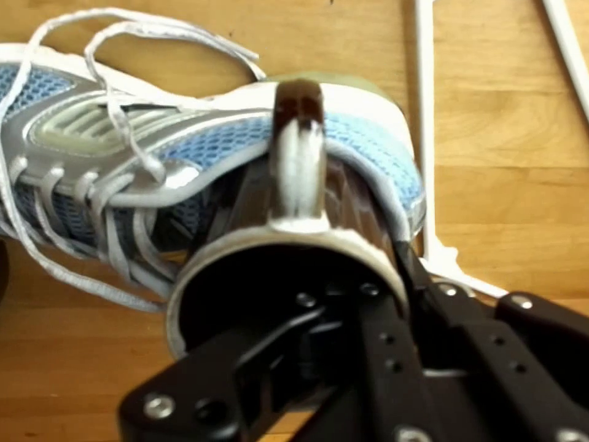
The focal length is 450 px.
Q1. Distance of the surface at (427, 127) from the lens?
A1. 25.5 centimeters

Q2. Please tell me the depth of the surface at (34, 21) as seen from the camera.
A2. 21.8 centimeters

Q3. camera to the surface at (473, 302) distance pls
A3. 12.2 centimeters

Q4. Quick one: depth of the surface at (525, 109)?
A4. 25.8 centimeters

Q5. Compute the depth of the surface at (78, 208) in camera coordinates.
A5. 17.5 centimeters

